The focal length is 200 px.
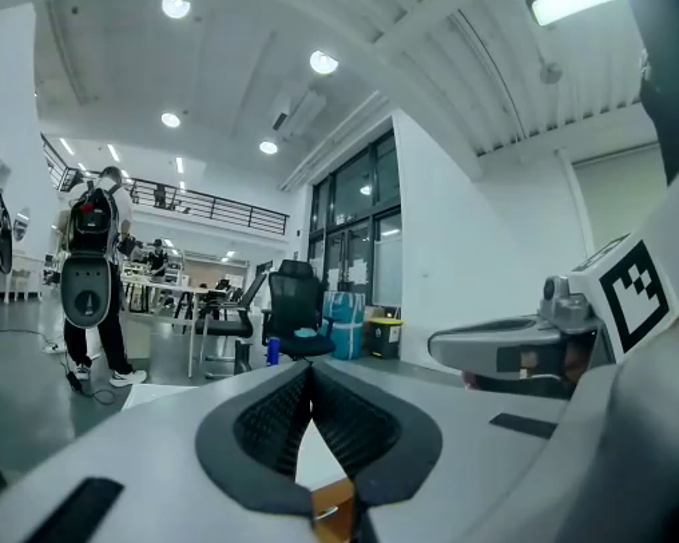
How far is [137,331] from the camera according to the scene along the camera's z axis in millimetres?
1215

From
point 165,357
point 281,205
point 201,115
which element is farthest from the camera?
point 281,205

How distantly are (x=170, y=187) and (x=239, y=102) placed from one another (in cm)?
317.8

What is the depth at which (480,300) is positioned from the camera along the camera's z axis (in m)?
2.161

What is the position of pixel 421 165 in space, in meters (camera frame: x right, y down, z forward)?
(1.339, -1.645, 2.906)

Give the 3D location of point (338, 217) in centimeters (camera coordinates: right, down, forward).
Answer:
(0.1, -134.0, 489.9)

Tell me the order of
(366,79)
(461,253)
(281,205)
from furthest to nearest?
(281,205), (461,253), (366,79)

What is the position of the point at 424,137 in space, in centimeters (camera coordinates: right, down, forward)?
(145.4, -215.0, 285.6)

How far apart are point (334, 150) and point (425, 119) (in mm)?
3770

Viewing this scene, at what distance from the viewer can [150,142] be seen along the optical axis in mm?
3628

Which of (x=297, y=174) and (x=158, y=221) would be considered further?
(x=297, y=174)

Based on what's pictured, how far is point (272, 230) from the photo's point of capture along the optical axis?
20.713ft

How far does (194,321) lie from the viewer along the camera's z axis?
4.530 ft

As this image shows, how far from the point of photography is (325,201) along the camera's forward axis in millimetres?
5588

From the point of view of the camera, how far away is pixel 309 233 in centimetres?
583.6

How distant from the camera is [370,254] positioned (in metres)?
3.957

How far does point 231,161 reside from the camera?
5207mm

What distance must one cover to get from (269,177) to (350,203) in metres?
3.390

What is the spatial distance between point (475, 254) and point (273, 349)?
2.544 m

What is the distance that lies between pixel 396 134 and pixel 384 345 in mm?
3645

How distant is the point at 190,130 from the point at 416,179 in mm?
6301

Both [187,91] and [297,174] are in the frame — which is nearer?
[187,91]

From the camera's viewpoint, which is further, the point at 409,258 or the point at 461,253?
the point at 409,258
